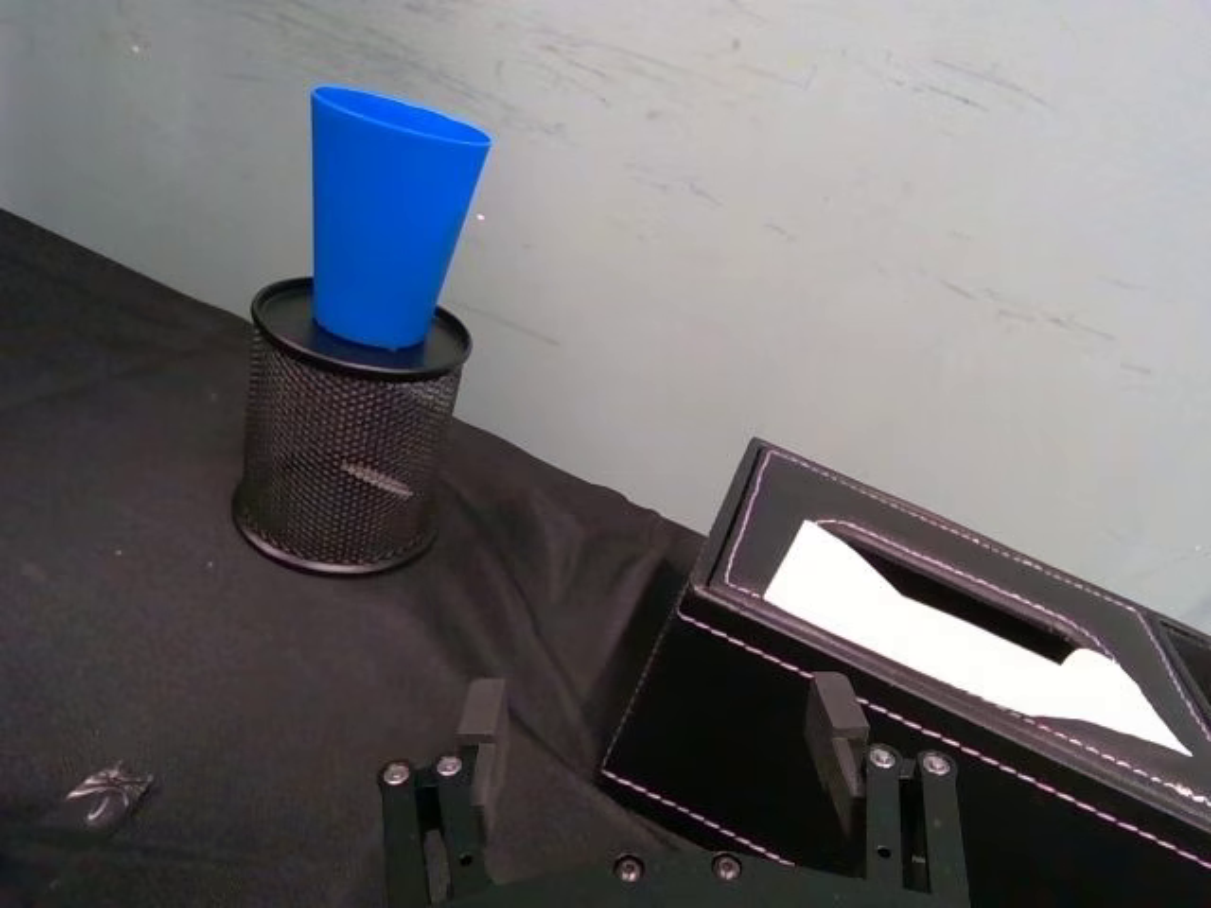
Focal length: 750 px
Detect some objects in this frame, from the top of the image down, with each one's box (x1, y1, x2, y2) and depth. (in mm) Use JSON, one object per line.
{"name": "blue plastic cup", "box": [312, 85, 492, 350], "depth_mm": 244}
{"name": "black mesh pen holder", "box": [233, 278, 471, 575], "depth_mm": 276}
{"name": "black leather tissue box", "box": [602, 441, 1211, 908], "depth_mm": 234}
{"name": "white tissue", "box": [764, 522, 1190, 757], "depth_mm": 233}

